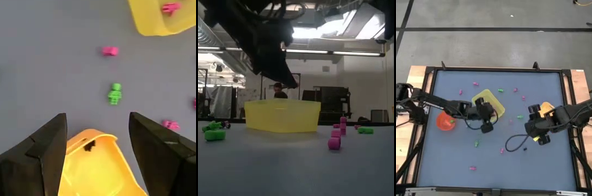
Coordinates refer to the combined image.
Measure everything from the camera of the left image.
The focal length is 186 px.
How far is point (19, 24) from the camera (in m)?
0.25
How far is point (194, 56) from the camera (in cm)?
34.5
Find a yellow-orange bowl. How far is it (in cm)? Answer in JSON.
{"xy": [94, 170], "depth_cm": 30.8}
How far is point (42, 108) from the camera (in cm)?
27.5
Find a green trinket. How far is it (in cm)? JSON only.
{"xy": [114, 93], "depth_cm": 29.5}
